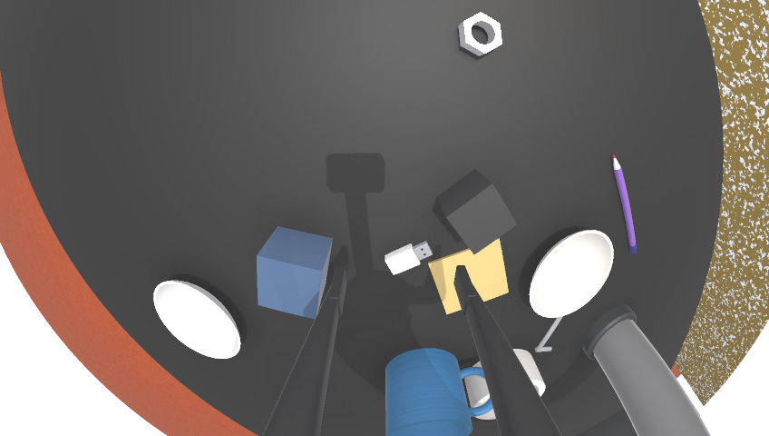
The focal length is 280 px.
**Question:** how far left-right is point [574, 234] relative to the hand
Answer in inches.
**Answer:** Right 5.9 inches.

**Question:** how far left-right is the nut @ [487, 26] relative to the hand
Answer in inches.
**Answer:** Right 2.3 inches.

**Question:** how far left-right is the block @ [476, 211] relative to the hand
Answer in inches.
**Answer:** Right 1.9 inches.

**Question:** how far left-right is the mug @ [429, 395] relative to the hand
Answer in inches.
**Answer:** Right 1.2 inches.

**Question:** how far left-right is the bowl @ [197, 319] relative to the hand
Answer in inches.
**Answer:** Left 9.0 inches.

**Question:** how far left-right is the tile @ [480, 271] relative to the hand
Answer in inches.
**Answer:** Right 2.9 inches.

